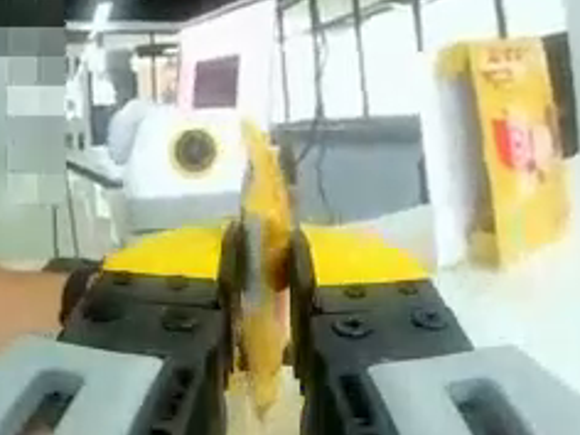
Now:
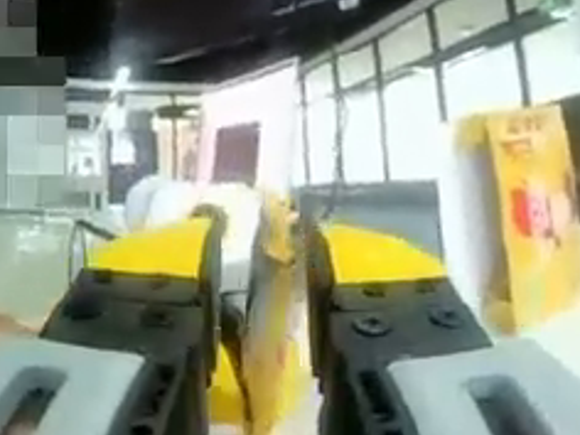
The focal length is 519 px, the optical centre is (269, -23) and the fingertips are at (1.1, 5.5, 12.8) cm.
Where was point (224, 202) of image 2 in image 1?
[208, 126]
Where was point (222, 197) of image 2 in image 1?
[205, 121]
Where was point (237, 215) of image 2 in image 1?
[216, 142]
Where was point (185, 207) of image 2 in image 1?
[170, 136]
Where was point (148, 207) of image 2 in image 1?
[133, 139]
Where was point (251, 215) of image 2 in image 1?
[236, 143]
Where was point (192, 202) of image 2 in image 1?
[177, 129]
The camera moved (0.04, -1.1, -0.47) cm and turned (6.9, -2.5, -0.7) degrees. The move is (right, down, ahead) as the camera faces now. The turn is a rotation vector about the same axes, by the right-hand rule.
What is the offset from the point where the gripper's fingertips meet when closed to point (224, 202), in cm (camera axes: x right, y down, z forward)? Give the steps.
Match in image 1: (208, 126)
Lens distortion: too large to triangulate
Estimated depth ≈ 26.5 cm
Right of the camera ≈ -2.4 cm
Down from the camera ≈ 12.4 cm
Offset = (right, down, depth) - fingertips = (-2.4, 12.4, 26.5) - (1.1, 5.5, 12.8) = (-3.5, 6.9, 13.7) cm
Is that point where the fingertips would close? no
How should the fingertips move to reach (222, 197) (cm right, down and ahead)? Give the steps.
Match in image 1: (205, 121)
Lens distortion: too large to triangulate
Estimated depth ≈ 26.8 cm
Right of the camera ≈ -2.6 cm
Down from the camera ≈ 12.2 cm
Offset = (right, down, depth) - fingertips = (-2.6, 12.2, 26.8) - (1.1, 5.5, 12.8) = (-3.7, 6.7, 14.0) cm
Is that point where the fingertips would close? no
